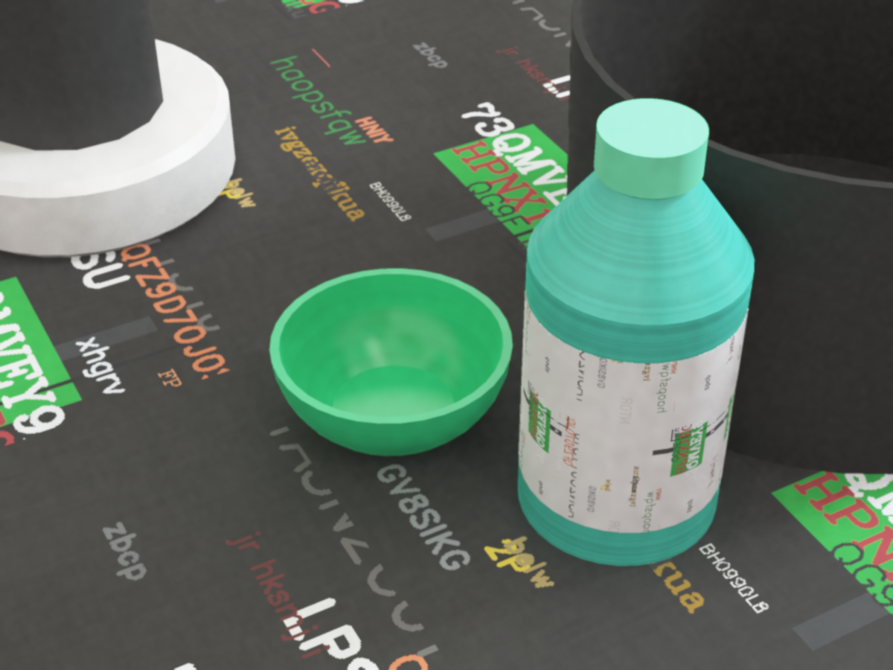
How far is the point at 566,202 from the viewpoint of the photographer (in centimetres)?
42.9

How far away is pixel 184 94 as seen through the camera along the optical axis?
62.5cm

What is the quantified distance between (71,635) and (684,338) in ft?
0.660

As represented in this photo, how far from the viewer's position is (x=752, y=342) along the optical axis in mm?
477

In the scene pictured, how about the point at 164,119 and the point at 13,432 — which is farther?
the point at 164,119

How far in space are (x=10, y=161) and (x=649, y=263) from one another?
0.290m

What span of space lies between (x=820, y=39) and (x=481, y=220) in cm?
15.6

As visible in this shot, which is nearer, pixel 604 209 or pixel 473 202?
pixel 604 209

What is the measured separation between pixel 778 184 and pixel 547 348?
0.272ft

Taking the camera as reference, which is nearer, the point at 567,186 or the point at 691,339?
the point at 691,339

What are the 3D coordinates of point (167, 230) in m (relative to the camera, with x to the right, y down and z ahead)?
(-0.112, -0.042, 0.602)

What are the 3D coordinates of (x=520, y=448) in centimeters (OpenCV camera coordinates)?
(2.3, 3.6, 47.8)

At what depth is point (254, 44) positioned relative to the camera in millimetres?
730

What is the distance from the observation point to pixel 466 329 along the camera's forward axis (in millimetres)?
530

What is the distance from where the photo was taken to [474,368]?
1.722ft

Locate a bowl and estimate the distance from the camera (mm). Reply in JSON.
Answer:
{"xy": [391, 359], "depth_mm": 539}

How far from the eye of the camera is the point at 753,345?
1.568 feet

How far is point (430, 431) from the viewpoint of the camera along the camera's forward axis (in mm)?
479
